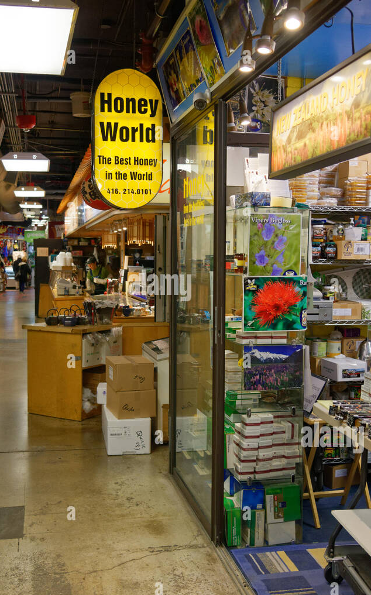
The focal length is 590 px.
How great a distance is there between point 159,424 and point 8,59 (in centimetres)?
340

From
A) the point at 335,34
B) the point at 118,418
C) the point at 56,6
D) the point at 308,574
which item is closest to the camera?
the point at 56,6

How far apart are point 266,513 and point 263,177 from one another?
214 centimetres

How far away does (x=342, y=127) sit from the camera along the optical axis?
8.35 feet

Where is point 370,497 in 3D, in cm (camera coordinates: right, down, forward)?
(140, 152, 450)

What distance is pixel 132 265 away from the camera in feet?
41.9

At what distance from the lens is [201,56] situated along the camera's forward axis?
145 inches

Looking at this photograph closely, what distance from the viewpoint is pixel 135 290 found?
10.2m

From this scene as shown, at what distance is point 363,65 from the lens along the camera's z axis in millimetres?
2381

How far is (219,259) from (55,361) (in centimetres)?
322

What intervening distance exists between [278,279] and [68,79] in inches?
274

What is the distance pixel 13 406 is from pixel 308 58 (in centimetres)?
486

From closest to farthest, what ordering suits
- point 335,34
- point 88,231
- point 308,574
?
point 308,574
point 335,34
point 88,231

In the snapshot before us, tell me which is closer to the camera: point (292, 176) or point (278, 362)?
point (292, 176)

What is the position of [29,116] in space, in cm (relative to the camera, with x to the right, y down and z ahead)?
(-227, -264, 855)

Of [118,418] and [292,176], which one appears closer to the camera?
[292,176]

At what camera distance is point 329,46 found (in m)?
4.63

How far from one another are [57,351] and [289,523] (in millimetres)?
3299

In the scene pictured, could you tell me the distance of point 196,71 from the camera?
384 cm

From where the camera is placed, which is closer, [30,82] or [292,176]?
[292,176]

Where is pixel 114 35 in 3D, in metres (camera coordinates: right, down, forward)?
(-0.89, -3.31, 7.50)

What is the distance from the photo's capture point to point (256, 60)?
2.95 meters

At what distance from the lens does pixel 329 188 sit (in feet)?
15.0
